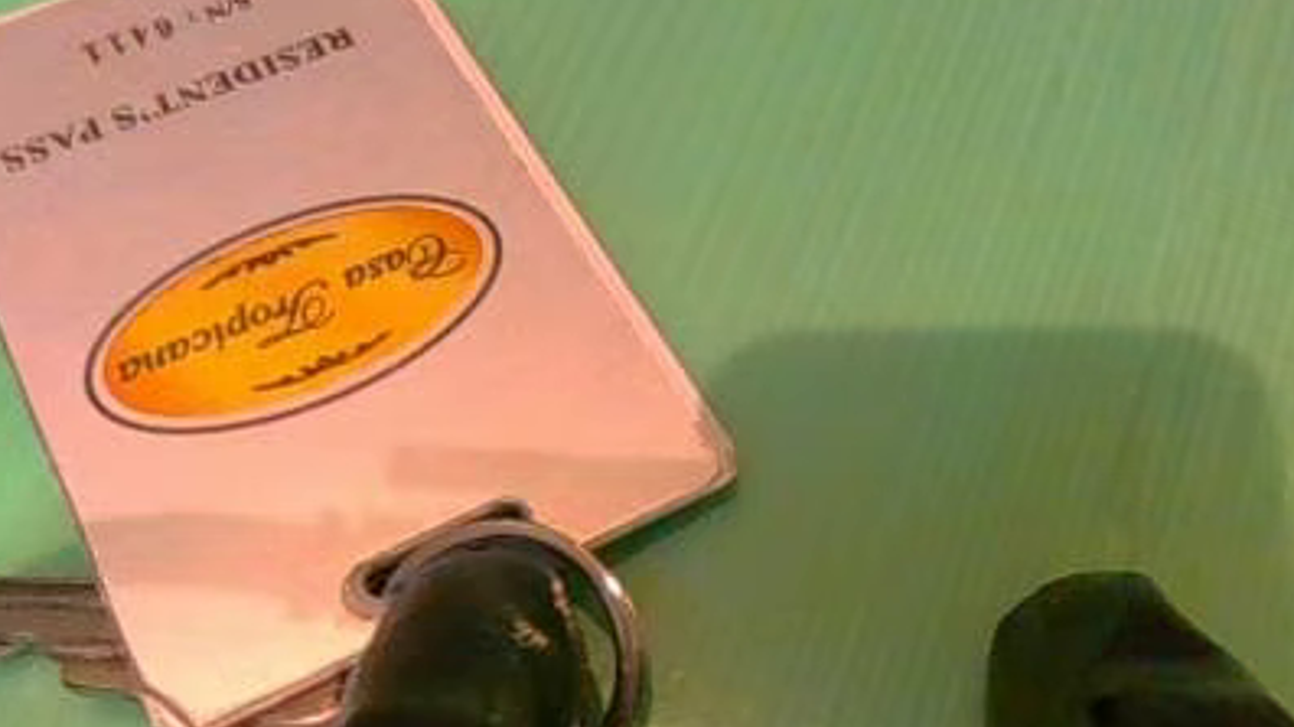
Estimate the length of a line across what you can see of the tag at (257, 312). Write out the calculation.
True size ≈ 5.1 cm
Endpoints: (31, 403), (560, 191)
Size in pixels = √((560 - 31)² + (403 - 191)²) = 570 px
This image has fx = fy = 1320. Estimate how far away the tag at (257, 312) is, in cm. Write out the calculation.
Distance = focal length × true size / size in pixels = 1320 × 5.1 / 570 = 11.8 cm
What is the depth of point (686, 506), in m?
0.111
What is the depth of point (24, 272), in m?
0.121
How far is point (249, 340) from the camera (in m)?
0.116
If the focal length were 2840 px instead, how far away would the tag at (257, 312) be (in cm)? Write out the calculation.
Distance = focal length × true size / size in pixels = 2840 × 5.1 / 570 = 25.4 cm
